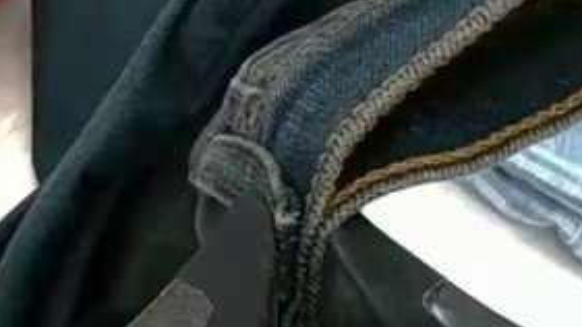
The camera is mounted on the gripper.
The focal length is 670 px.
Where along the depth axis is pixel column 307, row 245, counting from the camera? 92mm
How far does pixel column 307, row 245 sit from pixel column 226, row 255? 14mm
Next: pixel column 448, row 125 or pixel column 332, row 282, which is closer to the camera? Pixel column 332, row 282
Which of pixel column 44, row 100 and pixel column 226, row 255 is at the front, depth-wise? Pixel column 226, row 255
